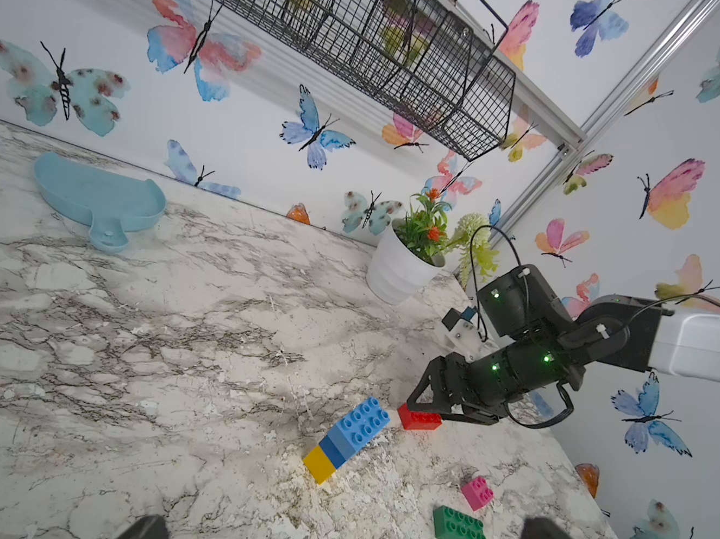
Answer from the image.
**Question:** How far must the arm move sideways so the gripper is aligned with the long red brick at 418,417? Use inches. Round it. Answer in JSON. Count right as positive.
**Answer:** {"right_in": 4}

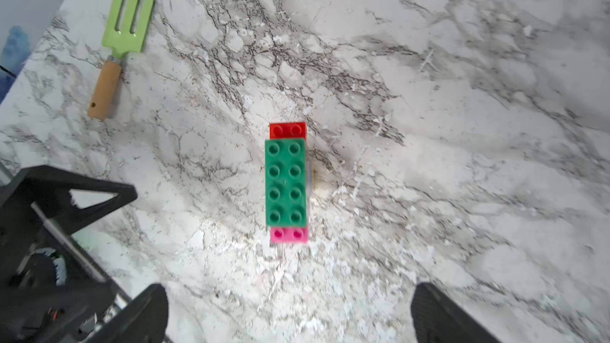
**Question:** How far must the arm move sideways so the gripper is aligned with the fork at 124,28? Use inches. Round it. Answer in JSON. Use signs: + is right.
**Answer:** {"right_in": -10}

